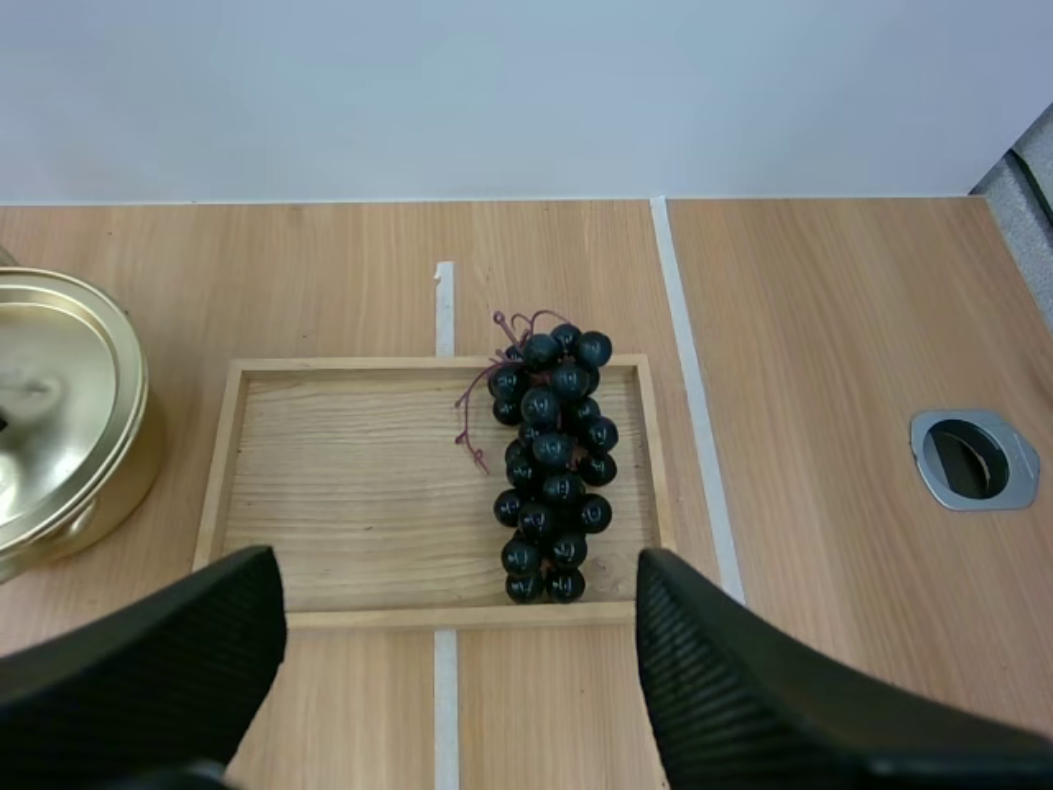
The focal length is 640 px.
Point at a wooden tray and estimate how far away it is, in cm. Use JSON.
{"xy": [341, 469], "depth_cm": 37.9}
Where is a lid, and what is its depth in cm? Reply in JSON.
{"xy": [71, 357], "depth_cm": 33.5}
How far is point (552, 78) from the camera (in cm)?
39.4
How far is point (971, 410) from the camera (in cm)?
42.6
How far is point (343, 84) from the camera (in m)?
0.390
